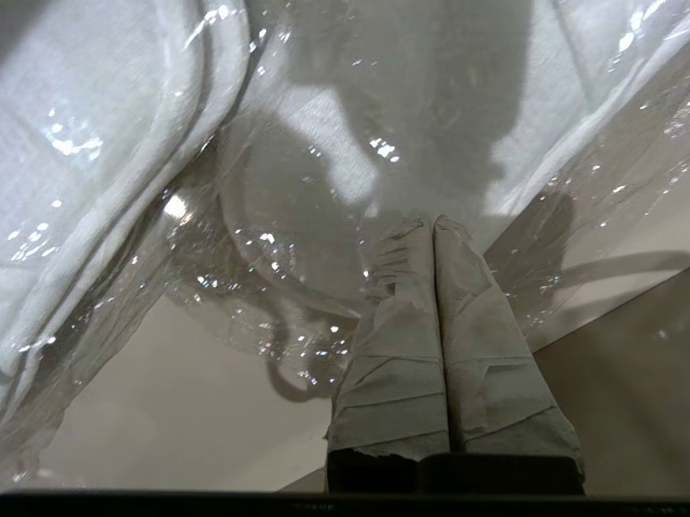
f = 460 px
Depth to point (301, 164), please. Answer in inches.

6 inches

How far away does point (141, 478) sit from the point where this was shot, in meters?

0.25 meters

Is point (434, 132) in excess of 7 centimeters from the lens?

Yes

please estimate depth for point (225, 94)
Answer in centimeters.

13 centimeters

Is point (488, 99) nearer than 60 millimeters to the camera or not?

No

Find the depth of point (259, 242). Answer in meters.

0.16 meters

